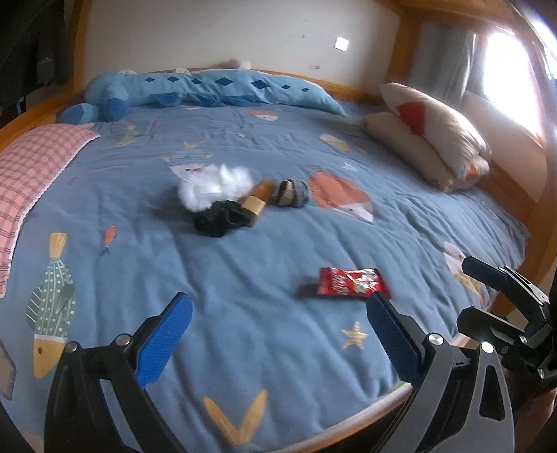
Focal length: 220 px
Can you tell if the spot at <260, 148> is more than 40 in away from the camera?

no

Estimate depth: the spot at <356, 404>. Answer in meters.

The distance from the camera to the spot at <356, 404> is 0.168 m.

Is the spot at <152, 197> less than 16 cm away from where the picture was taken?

no

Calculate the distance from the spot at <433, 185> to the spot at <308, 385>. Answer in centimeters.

Taking depth into account, the spot at <433, 185> and the spot at <308, 385> are 75.8 cm apart.

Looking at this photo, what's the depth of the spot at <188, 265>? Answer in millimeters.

The distance from the camera to the spot at <188, 265> is 252 mm.

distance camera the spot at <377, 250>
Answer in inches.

Measured from the camera, the spot at <377, 250> is 12.7 in away.

